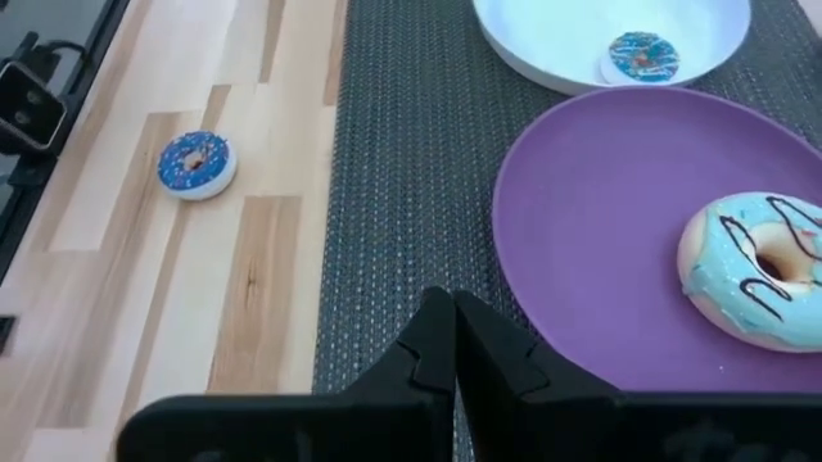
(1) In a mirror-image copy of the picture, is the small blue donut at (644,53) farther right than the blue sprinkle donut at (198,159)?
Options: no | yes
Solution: no
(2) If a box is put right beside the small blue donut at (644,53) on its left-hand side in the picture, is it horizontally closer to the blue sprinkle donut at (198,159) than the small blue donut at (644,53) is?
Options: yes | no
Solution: yes
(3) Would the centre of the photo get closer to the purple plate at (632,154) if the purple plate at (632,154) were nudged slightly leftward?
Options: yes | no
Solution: yes
